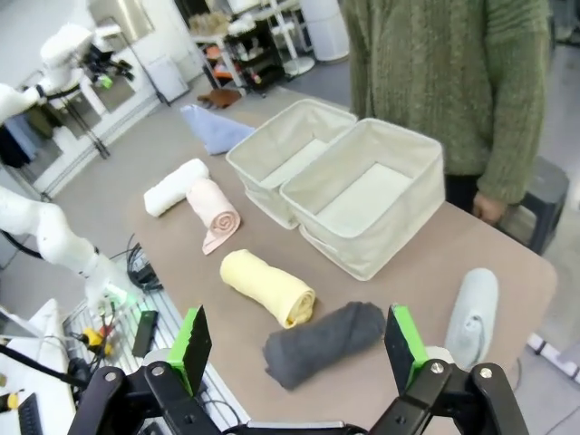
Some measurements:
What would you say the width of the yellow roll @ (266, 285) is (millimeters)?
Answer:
76
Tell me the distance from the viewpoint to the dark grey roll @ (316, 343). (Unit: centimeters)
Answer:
51.0
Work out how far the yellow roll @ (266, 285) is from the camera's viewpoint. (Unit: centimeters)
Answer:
60.2
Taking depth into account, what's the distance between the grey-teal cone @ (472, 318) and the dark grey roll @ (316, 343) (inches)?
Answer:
10.2
